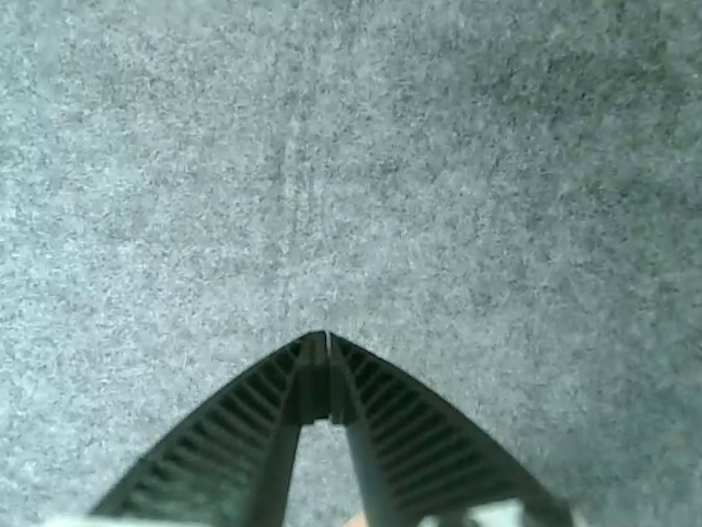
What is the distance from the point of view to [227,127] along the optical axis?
0.630ft

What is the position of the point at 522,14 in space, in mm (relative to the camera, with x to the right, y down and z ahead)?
(54, -78, 179)

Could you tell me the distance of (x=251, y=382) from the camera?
115 mm

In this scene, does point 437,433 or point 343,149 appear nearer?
point 437,433

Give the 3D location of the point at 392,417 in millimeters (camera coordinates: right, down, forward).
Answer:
(7, 27, 103)

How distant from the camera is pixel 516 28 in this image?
0.180 metres

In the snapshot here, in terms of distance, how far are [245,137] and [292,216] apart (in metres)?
0.031

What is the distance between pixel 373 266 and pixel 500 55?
0.083 m

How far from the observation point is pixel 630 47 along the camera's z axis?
0.601 feet

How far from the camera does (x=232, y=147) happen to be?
0.636 feet

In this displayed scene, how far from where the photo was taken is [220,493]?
8.5 centimetres

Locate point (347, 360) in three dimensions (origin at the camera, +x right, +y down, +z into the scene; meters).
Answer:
(-0.001, 0.020, 0.123)

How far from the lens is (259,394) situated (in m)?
0.111

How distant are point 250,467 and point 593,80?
16.4cm

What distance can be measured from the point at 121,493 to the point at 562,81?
172mm

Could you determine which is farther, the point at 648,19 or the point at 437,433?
the point at 648,19

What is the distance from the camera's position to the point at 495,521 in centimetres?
7.8

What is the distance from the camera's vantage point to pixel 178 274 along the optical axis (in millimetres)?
203

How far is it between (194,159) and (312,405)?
0.106 metres

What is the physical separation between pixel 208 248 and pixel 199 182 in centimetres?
2.3

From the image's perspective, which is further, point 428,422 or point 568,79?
point 568,79
